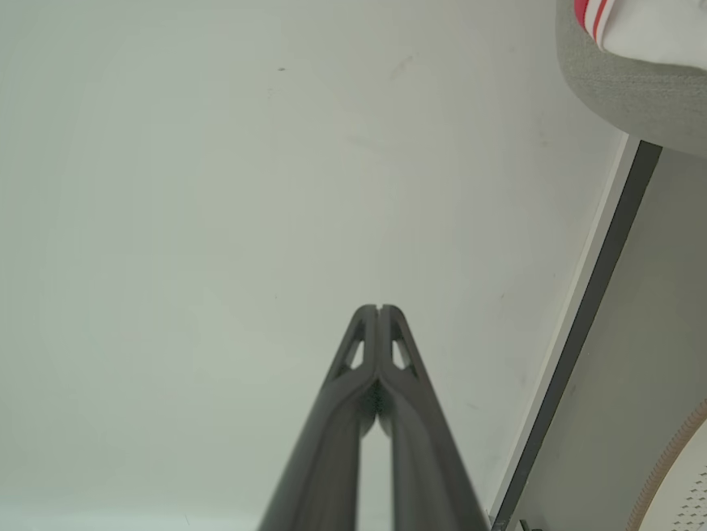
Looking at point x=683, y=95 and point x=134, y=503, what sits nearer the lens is point x=683, y=95.
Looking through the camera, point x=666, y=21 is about 18 centimeters away.
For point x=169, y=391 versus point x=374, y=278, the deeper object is point x=169, y=391.
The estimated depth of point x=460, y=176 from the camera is 62 centimeters.
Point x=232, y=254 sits 68 centimeters from the camera.
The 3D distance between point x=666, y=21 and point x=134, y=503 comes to 125 centimeters.
